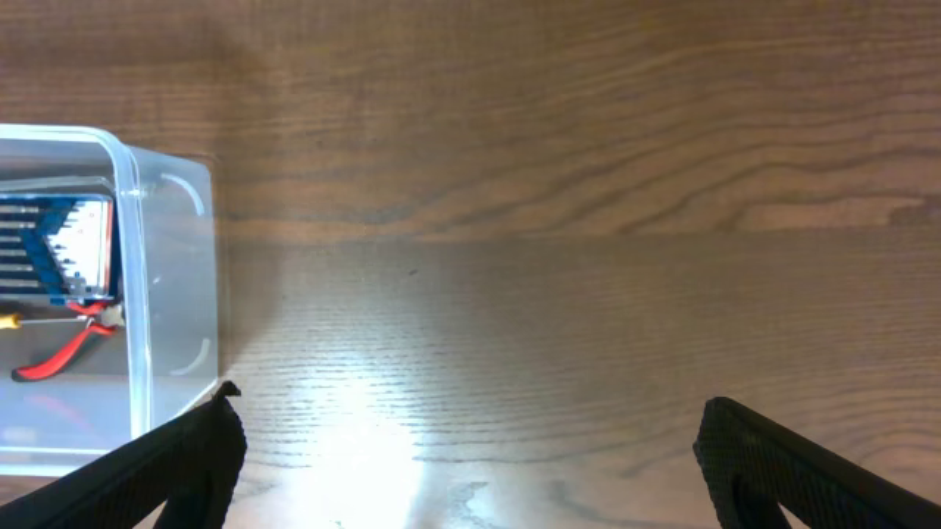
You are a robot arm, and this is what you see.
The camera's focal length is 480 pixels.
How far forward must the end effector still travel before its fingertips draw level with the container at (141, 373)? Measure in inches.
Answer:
It's 5.0 inches.
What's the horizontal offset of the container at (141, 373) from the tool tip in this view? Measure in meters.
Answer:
About 0.171 meters left, I think.
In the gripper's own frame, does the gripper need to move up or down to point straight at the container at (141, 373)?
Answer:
The gripper should go down.
